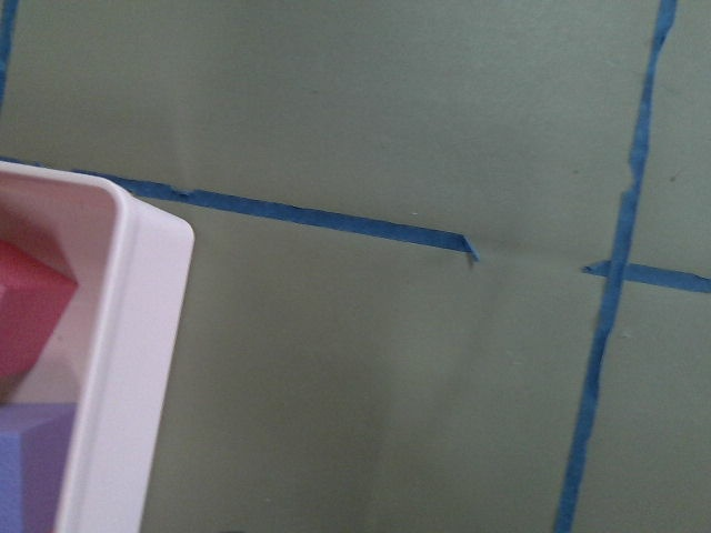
The point at <170, 18> is at a depth of 32 centimeters.
The z-distance from the camera to the point at <27, 268> is 30 centimeters.
The depth of the point at <561, 435> is 30 centimeters.
From where the picture was taken, the point at <457, 421> is about 31 centimeters away.
The actual distance between the point at <561, 435> and the point at <222, 348> is close to 21 centimeters.
